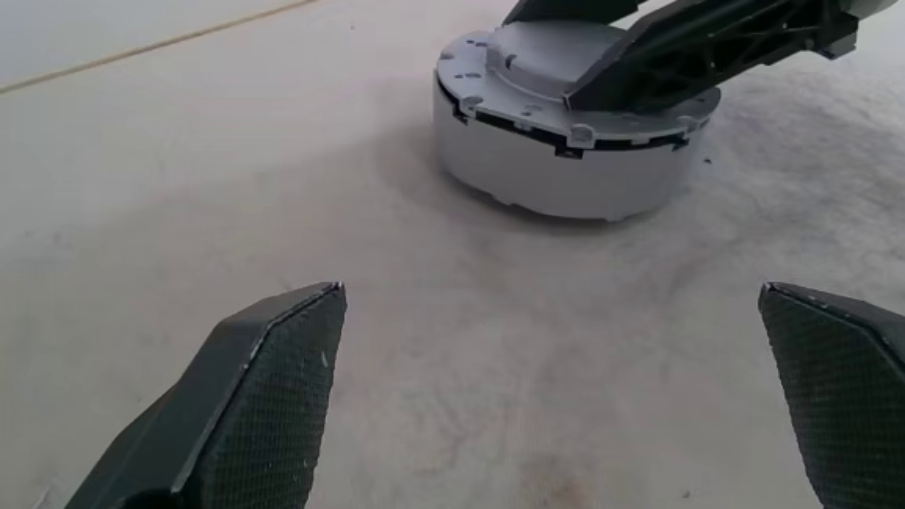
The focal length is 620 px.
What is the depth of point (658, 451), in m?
0.142
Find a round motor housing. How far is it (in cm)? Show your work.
Pixel: (509, 138)
Endpoints: (434, 84), (695, 149)
Size in the image = √((695 − 434)² + (149 − 84)²) = 269 px
Actual size ≈ 8.5 cm
Distance = focal length × actual size / size in the image = 620 × 8.5 / 269 = 19.6 cm
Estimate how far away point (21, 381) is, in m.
0.142
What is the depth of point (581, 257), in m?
0.191
